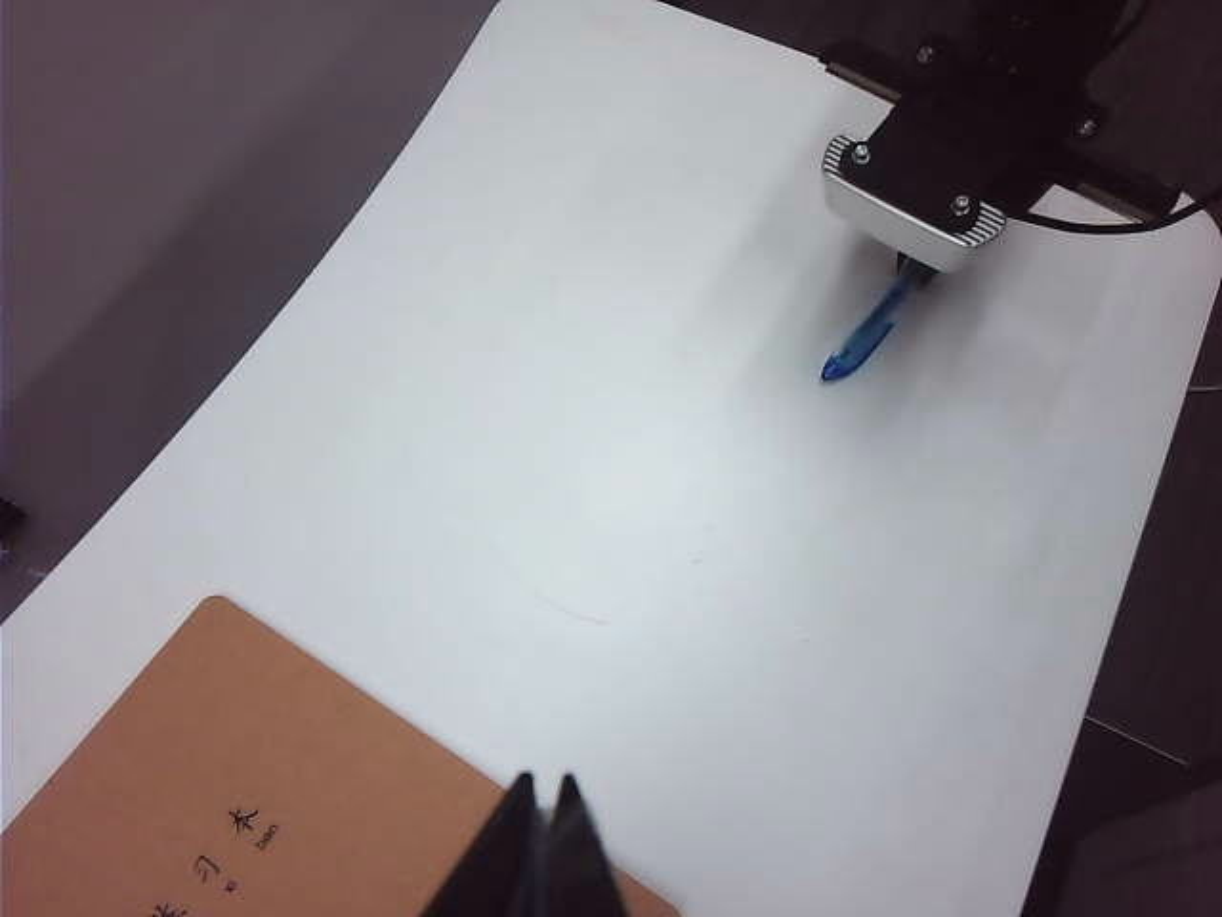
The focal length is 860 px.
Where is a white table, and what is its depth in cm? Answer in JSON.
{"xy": [669, 535], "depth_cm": 41.1}
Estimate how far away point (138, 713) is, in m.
0.38
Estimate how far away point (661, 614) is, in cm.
39.5
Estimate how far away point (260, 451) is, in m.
0.44
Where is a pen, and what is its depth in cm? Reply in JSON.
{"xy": [860, 341], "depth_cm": 43.9}
